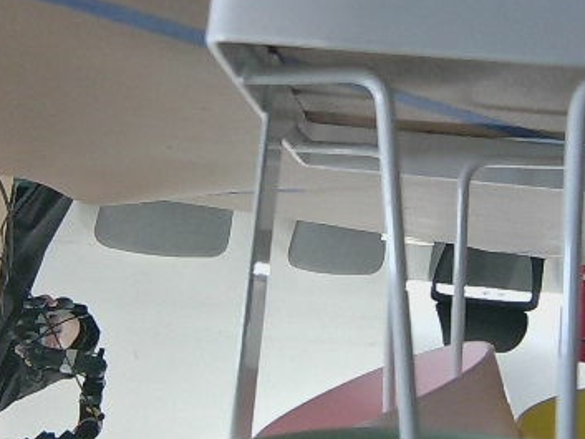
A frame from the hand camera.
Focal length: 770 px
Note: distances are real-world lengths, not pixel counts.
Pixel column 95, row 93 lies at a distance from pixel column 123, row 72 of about 33 millimetres.
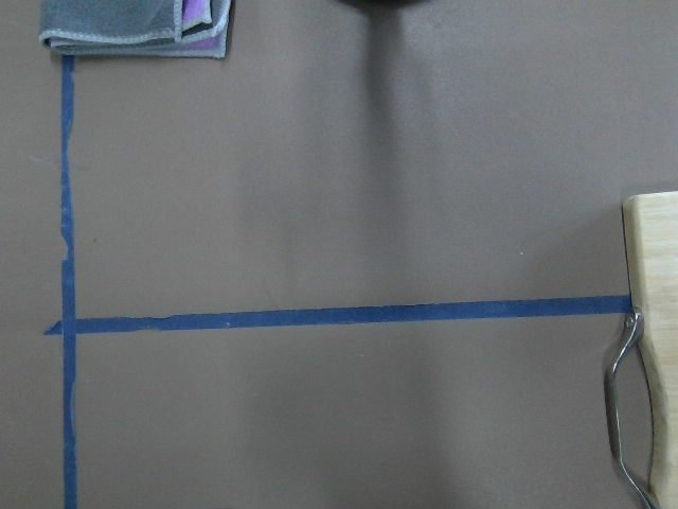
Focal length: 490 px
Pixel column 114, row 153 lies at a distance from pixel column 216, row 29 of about 108 millimetres.
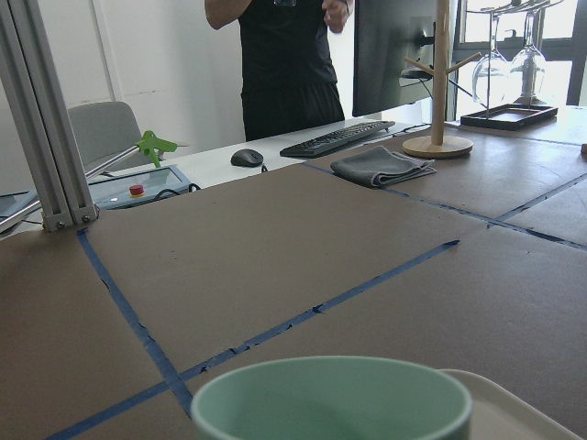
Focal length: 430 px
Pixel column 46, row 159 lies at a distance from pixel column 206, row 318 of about 344 millimetres.
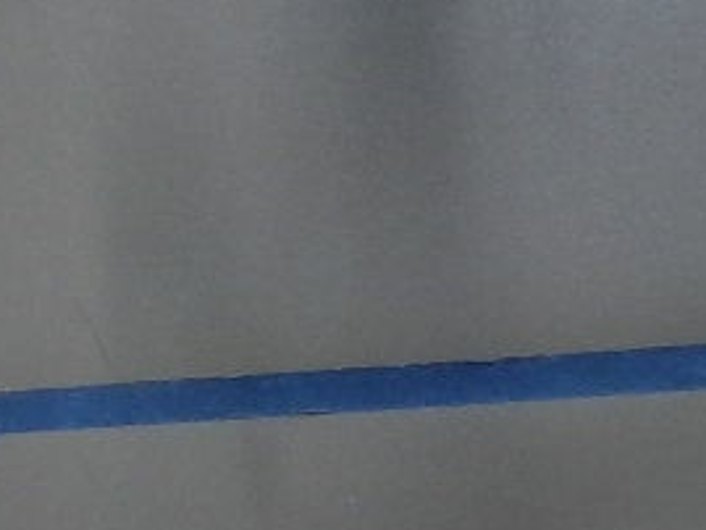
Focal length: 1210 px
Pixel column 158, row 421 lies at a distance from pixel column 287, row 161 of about 67 millimetres.
